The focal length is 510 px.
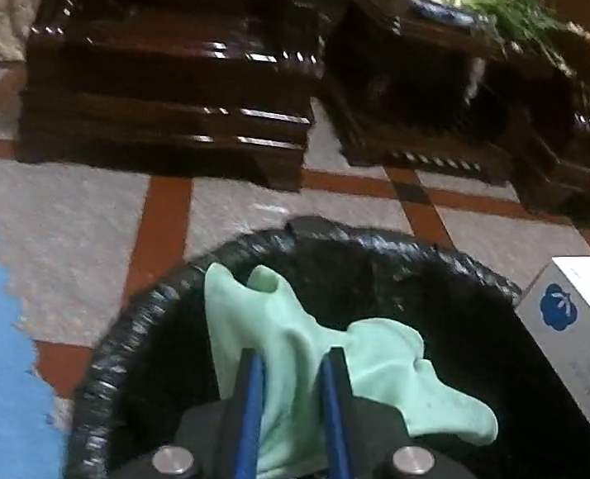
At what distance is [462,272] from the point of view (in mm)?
363

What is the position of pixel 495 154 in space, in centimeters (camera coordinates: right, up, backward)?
(71.2, 30.4, -169.6)

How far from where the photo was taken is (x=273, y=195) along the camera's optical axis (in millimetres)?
1381

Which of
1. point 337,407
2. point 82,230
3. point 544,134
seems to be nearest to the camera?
point 337,407

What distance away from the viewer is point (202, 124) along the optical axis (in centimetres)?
127.0

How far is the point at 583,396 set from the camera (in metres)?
0.152

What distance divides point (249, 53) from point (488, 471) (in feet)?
3.724

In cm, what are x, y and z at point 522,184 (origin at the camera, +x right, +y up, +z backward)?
(81.3, 19.7, -168.7)

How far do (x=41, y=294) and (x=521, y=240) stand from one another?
1328 mm

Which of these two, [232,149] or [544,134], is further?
[544,134]

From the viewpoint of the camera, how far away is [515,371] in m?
0.353

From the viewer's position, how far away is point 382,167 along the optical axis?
5.402ft

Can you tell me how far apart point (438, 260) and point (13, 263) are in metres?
0.943

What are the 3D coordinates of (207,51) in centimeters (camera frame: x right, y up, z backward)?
(-21.4, 46.4, -118.6)

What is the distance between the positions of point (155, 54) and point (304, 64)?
1.216 feet

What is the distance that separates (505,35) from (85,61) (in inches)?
50.84

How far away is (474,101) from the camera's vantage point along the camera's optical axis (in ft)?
6.698

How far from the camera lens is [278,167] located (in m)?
1.363

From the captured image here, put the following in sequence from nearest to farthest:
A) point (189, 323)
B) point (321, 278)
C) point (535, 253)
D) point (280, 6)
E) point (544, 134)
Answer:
point (189, 323)
point (321, 278)
point (280, 6)
point (535, 253)
point (544, 134)

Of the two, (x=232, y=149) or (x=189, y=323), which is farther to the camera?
(x=232, y=149)

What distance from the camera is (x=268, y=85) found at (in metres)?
1.244

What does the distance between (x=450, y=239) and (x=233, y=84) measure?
72.6 centimetres
